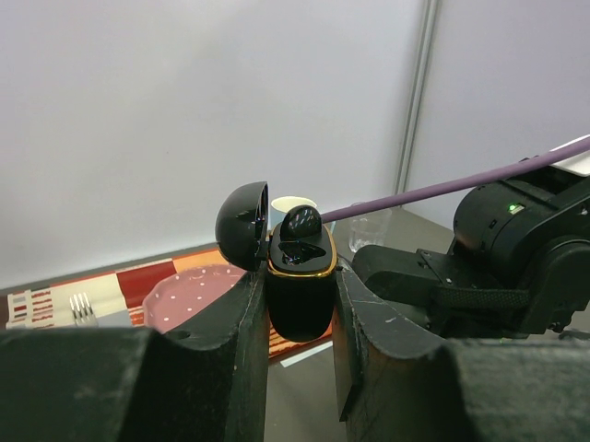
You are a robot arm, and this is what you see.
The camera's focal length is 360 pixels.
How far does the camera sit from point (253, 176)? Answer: I'd estimate 78.1 centimeters.
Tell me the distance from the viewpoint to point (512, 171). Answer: 21.3 centimeters.
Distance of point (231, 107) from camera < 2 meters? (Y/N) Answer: Y.
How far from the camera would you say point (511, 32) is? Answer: Its depth is about 74.9 centimeters.
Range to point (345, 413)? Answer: It's 9.3 centimeters away.
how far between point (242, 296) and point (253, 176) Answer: Somewhere around 69.7 centimeters.
